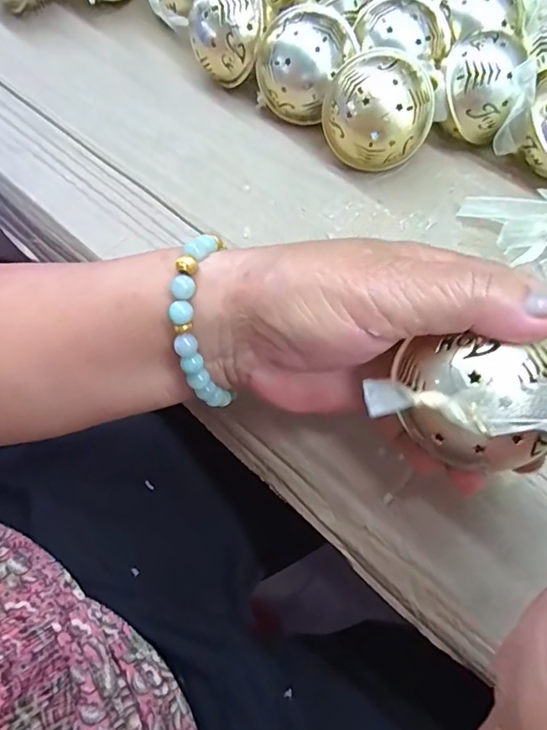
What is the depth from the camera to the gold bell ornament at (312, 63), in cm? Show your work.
Edge pixels: (330, 7), (273, 113)
Real size parallel to the image plane ~ 7.4 cm
Size in pixels = sqrt((330 - 273)**2 + (113 - 7)**2) = 120 px
Focal length ~ 500 px
Distance from the camera = focal length * real size / size in pixels = 500 * 7.4 / 120 = 30.8 cm
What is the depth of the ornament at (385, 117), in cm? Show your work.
Edge pixels: (378, 47), (378, 172)
Real size parallel to the image plane ~ 7.2 cm
Size in pixels = 172 - 47 = 125 px
Distance from the camera = focal length * real size / size in pixels = 500 * 7.2 / 125 = 28.8 cm
